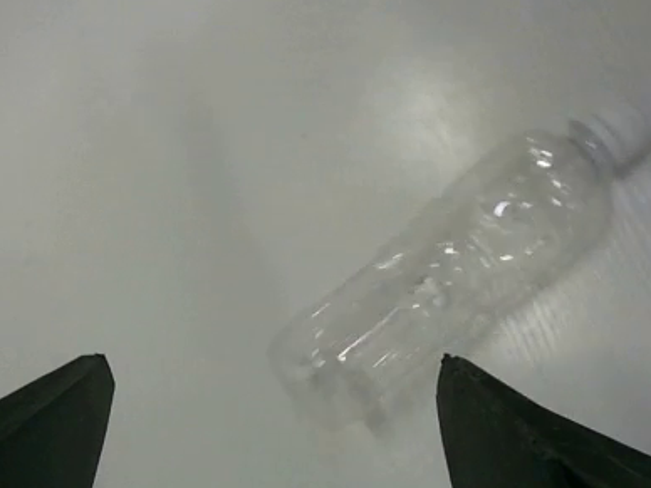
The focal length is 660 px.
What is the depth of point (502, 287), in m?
0.342
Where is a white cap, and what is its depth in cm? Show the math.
Position in the image: (618, 126)
Opposite edges: (603, 109), (640, 159)
Size in pixels = √((640 - 603)² + (159 - 109)²) = 62 px
Real size ≈ 3.1 cm
Depth = focal length · real size / size in pixels = 660 · 3.1 / 62 = 33.0 cm
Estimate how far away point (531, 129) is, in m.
0.341
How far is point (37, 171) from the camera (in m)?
0.506
